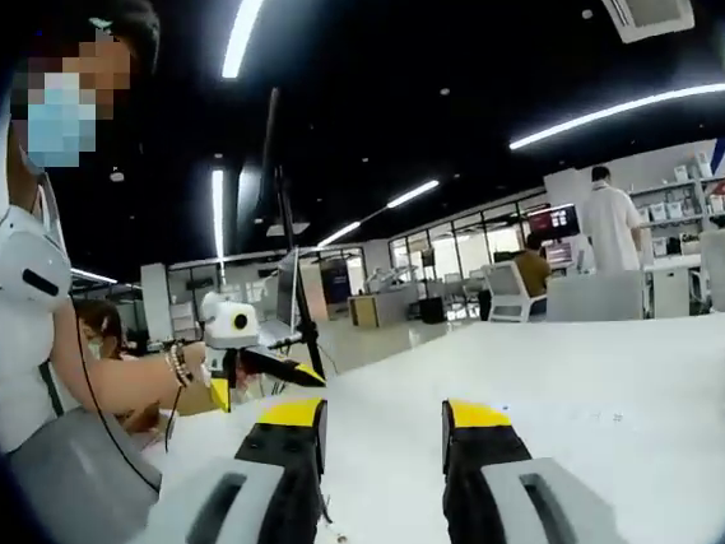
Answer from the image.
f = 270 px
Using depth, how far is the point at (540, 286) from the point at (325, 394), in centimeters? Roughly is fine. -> 208
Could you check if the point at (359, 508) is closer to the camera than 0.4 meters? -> yes
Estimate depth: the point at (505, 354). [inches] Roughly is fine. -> 26
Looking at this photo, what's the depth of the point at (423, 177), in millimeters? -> 4371
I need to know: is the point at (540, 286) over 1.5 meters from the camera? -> yes
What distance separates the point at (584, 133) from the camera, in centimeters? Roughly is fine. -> 278
